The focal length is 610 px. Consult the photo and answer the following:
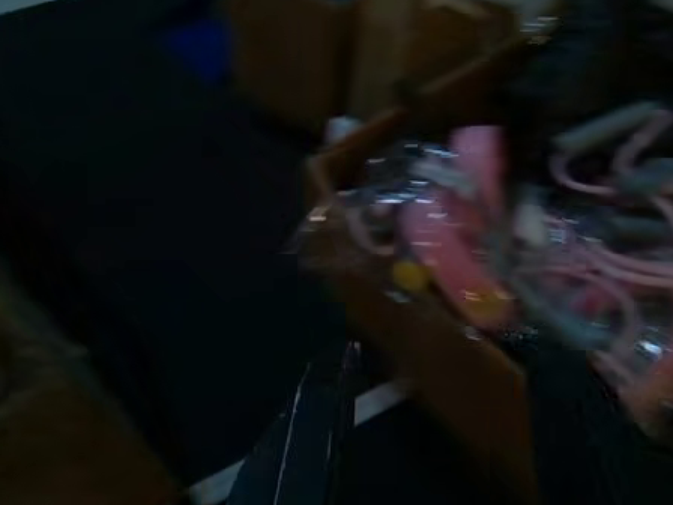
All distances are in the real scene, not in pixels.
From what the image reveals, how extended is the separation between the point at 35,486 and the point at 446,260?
319 mm

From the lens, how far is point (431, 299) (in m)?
0.507

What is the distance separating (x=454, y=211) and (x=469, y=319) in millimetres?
90

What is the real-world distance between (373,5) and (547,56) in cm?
30.1

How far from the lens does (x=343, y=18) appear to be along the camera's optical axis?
0.868 metres

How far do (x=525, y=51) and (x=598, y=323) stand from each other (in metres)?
0.360

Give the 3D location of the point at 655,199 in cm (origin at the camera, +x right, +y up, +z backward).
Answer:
(26.2, 4.4, -47.8)

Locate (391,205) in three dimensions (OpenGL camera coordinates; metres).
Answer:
(0.047, 0.040, -0.513)

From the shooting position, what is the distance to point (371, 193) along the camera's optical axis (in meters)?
0.536

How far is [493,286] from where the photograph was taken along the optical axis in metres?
0.479

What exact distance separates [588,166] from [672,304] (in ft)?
0.554

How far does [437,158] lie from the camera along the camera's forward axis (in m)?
0.551

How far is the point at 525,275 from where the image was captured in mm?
505

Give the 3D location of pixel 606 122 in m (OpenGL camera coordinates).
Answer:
(0.260, 0.126, -0.569)

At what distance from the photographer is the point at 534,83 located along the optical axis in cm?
63.2

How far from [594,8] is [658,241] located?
10.55 inches

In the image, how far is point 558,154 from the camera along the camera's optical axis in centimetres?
58.0

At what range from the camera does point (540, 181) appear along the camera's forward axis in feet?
1.941
